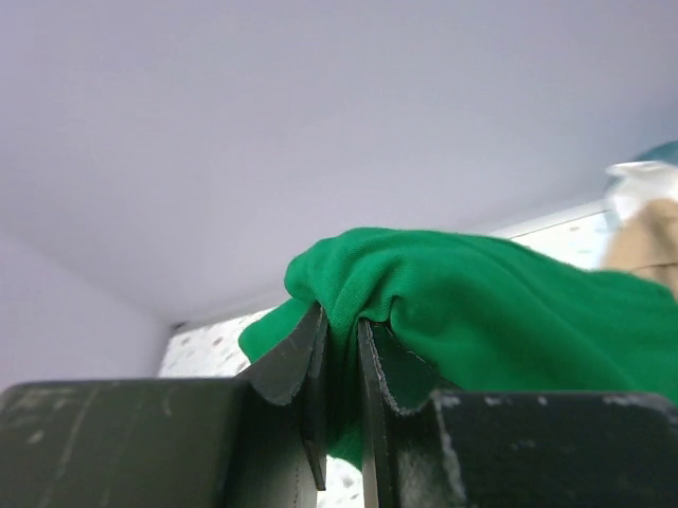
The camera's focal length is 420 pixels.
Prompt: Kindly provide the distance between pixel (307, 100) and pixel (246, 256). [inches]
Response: roughly 13.8 in

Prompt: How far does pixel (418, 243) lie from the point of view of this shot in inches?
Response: roughly 5.9 in

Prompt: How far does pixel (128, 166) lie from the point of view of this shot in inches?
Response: roughly 24.1 in

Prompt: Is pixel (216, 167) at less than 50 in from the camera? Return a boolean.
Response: true

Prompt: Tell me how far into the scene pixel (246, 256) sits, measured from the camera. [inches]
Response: roughly 30.1 in

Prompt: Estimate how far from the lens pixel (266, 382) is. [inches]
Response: roughly 3.0 in

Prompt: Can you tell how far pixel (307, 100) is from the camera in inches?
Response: roughly 19.8 in

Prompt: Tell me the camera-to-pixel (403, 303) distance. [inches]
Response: roughly 4.9 in

